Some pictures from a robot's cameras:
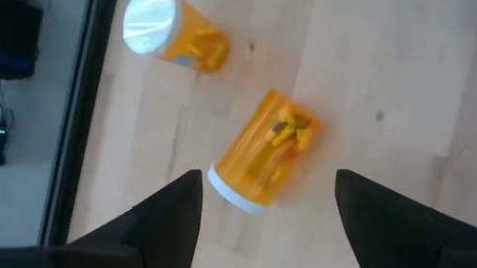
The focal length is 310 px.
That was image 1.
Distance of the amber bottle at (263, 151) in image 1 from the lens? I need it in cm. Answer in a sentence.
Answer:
I'd estimate 17 cm.
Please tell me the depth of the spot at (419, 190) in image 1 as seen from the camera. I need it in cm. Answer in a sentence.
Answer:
That's 17 cm.
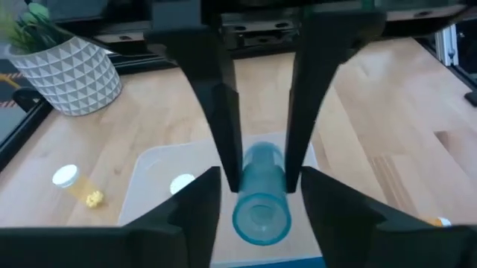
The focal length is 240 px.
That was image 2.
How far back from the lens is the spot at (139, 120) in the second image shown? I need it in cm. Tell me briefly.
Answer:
Somewhere near 41 cm.
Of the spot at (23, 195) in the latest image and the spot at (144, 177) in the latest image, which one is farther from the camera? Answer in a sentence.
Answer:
The spot at (23, 195) in the latest image is farther.
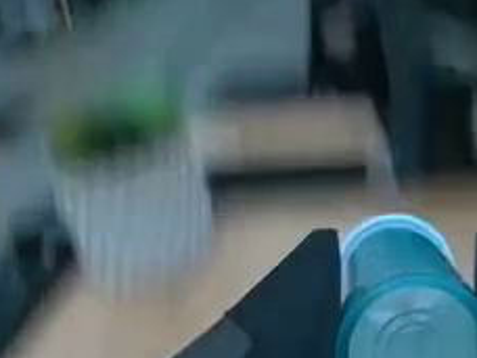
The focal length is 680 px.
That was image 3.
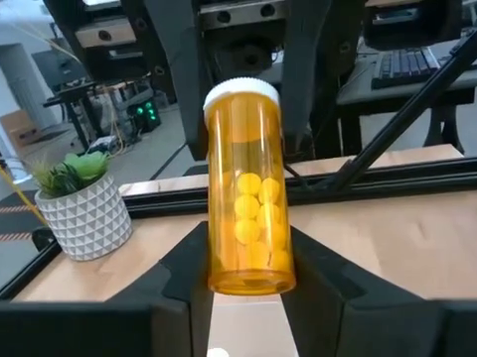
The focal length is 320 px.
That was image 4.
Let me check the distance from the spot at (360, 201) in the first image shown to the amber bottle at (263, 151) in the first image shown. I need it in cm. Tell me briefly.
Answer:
Around 9 cm, point to point.
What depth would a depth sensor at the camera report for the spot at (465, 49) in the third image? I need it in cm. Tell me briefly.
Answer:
Estimated at 28 cm.
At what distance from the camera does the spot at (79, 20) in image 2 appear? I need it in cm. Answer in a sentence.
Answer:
I'd say 10 cm.
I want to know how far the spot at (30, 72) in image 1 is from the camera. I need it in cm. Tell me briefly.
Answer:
204 cm, roughly.
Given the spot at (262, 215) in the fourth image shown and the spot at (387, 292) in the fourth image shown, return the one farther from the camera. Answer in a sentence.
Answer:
The spot at (262, 215) in the fourth image shown lies farther out.
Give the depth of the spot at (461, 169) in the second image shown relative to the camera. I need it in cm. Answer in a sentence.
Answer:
The depth is 27 cm.
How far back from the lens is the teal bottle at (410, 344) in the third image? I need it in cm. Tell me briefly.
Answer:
Close to 8 cm.
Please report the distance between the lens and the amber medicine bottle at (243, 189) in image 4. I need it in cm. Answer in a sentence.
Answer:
Its depth is about 9 cm.
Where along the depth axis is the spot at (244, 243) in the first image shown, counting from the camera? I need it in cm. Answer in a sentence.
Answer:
The camera is 22 cm from the spot at (244, 243) in the first image shown.
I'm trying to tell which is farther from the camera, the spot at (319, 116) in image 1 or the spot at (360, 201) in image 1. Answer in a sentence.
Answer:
It's the spot at (319, 116) in image 1.
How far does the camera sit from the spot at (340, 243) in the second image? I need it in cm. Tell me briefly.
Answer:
About 7 cm from the camera.
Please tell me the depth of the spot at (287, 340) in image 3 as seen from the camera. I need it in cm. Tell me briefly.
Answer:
About 7 cm.
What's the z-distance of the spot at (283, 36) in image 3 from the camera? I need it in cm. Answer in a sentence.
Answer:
It's roughly 364 cm from the lens.
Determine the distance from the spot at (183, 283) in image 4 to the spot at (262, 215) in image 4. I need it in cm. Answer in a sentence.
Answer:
It's about 3 cm.
